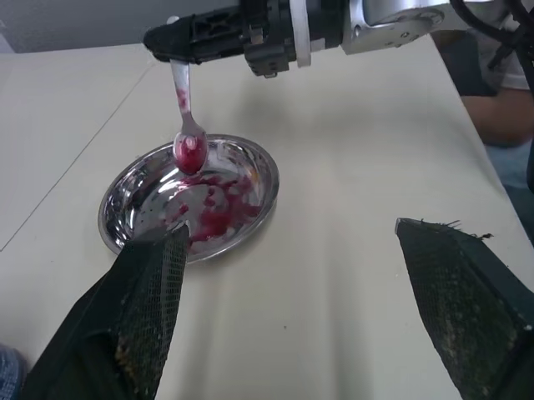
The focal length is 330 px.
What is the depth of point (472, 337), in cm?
6.7
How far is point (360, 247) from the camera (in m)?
0.223
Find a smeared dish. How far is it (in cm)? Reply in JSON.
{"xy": [118, 209], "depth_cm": 25.7}
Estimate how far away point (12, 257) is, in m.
0.262
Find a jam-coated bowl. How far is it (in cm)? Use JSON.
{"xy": [188, 150], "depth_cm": 24.6}
